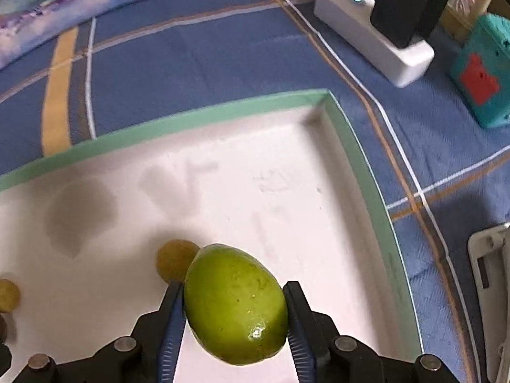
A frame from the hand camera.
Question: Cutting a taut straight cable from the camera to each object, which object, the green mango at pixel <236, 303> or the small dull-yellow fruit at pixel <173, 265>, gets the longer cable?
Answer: the small dull-yellow fruit

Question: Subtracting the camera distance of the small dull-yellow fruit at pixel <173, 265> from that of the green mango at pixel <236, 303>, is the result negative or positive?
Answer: negative

